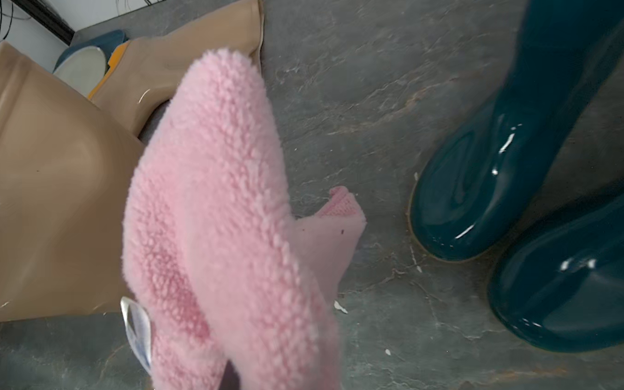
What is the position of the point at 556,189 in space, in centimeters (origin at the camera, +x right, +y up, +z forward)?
(21.3, 0.6, 31.3)

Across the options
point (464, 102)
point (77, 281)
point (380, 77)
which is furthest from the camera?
point (380, 77)

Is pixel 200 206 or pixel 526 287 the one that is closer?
pixel 200 206

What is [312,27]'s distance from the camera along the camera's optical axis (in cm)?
45.5

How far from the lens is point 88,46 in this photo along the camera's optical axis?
58.7 cm

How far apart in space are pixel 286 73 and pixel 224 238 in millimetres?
408

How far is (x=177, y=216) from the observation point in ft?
0.280

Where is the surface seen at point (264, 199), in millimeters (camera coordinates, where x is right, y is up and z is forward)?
(-12, -1, 74)

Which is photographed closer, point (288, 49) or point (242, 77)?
point (242, 77)

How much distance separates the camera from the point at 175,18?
57.0 cm

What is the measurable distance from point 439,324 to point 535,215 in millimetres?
124

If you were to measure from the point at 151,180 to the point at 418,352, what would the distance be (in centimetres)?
29.0

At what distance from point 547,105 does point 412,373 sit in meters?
0.226

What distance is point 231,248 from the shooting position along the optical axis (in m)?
0.074

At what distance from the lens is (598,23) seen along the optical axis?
0.613 ft

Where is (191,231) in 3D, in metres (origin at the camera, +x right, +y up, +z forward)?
(-0.034, -0.009, 0.081)

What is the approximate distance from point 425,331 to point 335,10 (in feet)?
1.318

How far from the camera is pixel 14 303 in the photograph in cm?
18.2

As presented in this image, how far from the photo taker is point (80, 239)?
20.4 cm

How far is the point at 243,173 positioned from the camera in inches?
2.92

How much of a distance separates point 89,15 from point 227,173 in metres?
0.911

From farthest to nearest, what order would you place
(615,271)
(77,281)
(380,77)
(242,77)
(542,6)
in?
(380,77), (615,271), (77,281), (542,6), (242,77)

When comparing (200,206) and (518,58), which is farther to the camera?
(518,58)
